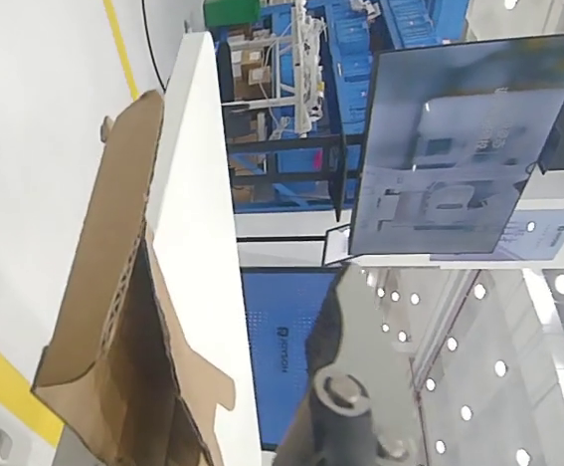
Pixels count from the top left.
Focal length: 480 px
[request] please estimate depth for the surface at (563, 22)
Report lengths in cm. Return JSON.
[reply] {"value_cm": 578.1}
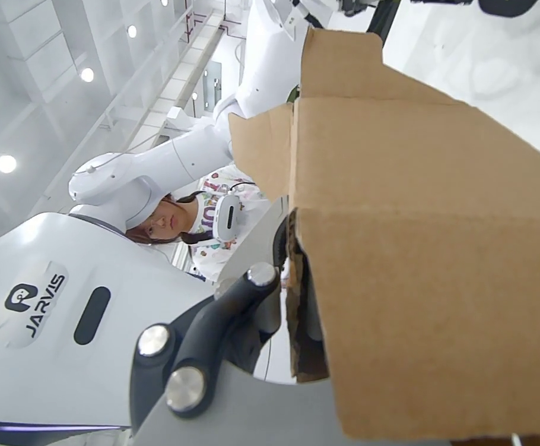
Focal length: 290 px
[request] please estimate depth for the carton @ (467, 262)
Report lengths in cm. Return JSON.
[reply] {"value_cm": 4.8}
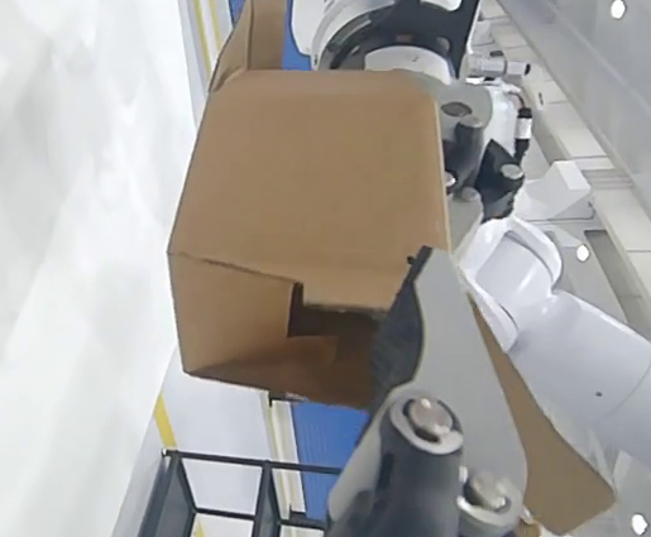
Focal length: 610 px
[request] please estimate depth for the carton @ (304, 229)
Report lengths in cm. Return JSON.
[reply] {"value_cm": 18.6}
